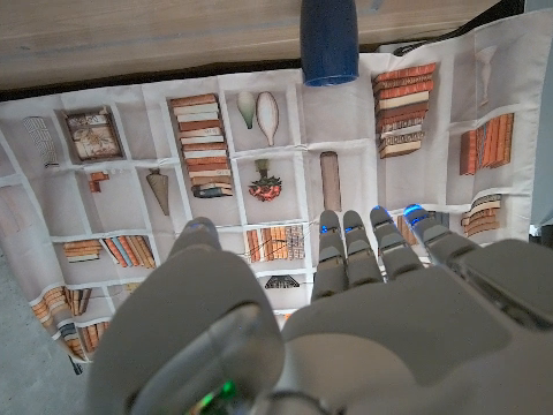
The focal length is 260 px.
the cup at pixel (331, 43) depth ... 336 millimetres
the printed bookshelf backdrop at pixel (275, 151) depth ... 727 millimetres
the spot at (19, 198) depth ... 877 millimetres
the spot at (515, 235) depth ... 679 millimetres
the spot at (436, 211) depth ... 696 millimetres
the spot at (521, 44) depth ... 567 millimetres
